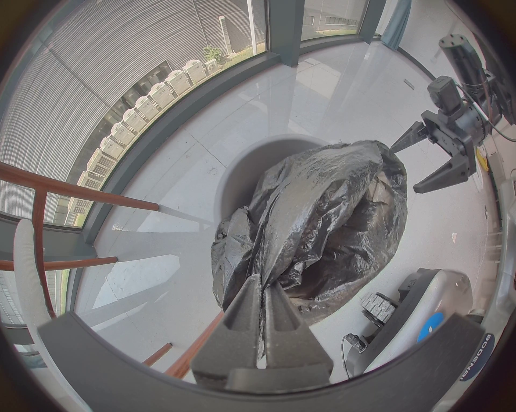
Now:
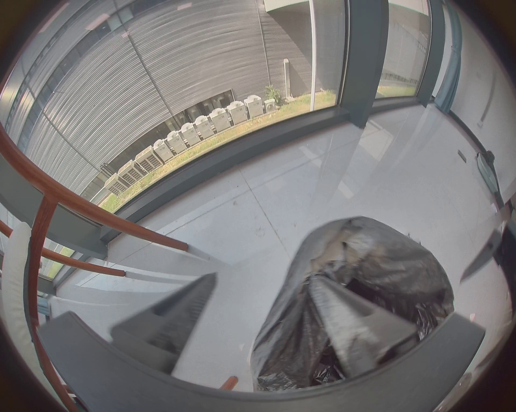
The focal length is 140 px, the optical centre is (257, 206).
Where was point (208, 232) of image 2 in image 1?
[171, 187]
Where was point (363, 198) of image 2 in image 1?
[298, 123]
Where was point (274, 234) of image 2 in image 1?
[225, 169]
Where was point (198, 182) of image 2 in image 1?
[152, 151]
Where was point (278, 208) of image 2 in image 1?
[224, 148]
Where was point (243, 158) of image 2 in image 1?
[185, 117]
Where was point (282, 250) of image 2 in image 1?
hidden
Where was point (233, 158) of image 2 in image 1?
[177, 119]
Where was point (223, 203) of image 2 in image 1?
[177, 160]
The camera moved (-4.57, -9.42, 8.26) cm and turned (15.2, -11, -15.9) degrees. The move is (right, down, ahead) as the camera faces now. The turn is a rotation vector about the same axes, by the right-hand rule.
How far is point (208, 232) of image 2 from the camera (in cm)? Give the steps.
Match in image 1: (171, 187)
Lens distortion: too large to triangulate
Depth ≈ 43.4 cm
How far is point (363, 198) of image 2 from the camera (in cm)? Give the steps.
Match in image 1: (298, 123)
Lens distortion: too large to triangulate
Depth ≈ 39.9 cm
